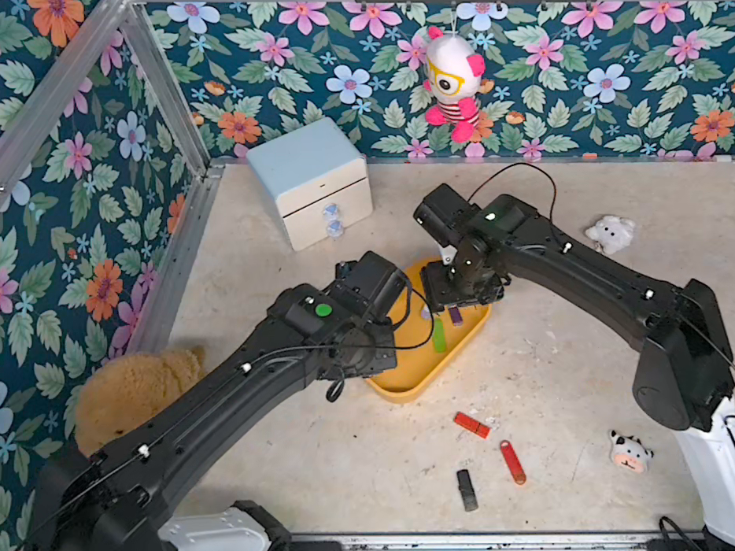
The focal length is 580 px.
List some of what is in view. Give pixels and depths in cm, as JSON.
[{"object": "red translucent usb drive", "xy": [514, 464], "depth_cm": 84.2}, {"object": "pink white hanging doll", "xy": [456, 82], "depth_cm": 99.1}, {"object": "white mini drawer cabinet", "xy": [318, 178], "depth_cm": 98.5}, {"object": "brown teddy bear", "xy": [124, 383], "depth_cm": 70.1}, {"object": "red capped usb drive", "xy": [483, 431], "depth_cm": 86.6}, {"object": "black white cow toy", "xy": [629, 452], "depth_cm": 83.1}]
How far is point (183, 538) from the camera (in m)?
0.52
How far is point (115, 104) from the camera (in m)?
0.98
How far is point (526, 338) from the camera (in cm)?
96.8
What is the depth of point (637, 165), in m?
1.25
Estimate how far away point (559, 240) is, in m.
0.62
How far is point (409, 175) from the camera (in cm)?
122.1
